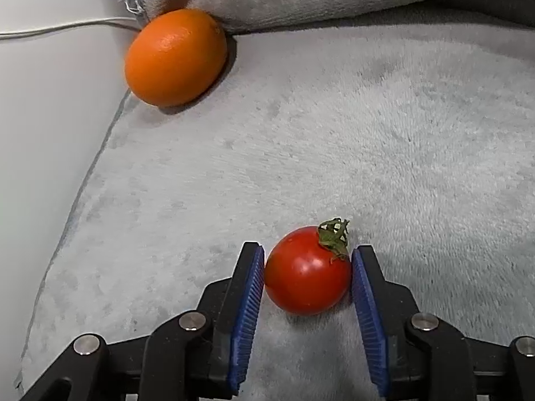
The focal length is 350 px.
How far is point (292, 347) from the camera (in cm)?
13.5
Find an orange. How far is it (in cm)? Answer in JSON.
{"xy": [178, 56], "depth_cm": 20.6}
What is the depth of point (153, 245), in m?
0.198
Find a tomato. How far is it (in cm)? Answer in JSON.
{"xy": [308, 270], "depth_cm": 11.5}
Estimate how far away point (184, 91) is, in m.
0.222
